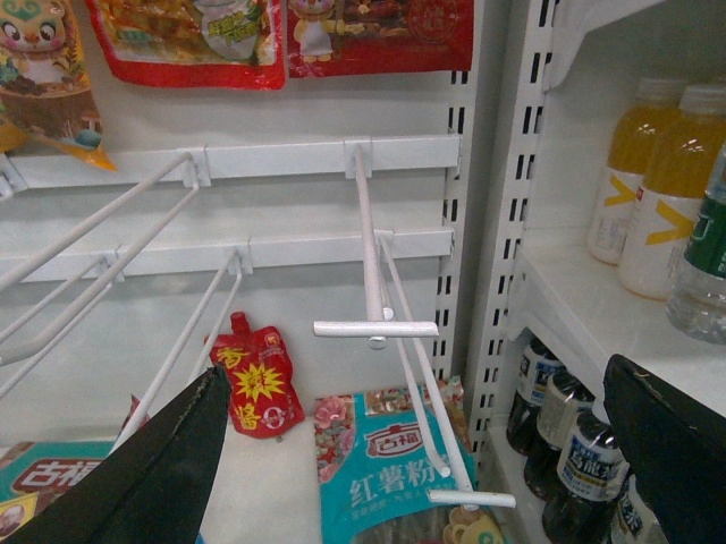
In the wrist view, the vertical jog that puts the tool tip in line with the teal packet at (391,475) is 14.3 in down.
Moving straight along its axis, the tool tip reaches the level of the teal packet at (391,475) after 9.7 in.
